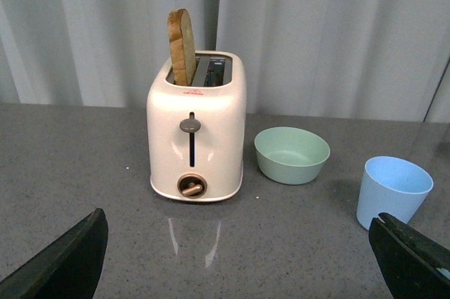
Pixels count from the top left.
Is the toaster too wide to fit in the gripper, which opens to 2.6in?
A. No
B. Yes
B

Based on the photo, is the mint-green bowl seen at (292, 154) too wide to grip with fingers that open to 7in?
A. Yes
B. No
B

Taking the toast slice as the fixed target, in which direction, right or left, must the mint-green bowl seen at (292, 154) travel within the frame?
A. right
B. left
B

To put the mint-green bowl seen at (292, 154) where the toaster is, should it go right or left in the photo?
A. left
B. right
A

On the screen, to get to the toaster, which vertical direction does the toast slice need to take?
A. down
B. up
A

